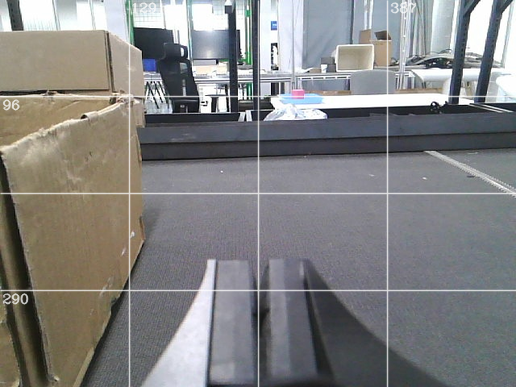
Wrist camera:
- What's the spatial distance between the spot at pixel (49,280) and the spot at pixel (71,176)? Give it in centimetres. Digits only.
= 7.8
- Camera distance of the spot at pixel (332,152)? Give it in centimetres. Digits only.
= 103.9
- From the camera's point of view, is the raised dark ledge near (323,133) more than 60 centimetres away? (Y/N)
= Y
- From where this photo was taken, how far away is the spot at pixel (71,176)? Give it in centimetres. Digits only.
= 29.5
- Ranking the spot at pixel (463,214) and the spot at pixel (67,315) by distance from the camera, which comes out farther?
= spot at pixel (463,214)
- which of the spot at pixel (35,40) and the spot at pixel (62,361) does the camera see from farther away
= spot at pixel (35,40)
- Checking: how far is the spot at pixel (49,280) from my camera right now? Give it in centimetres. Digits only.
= 25.3
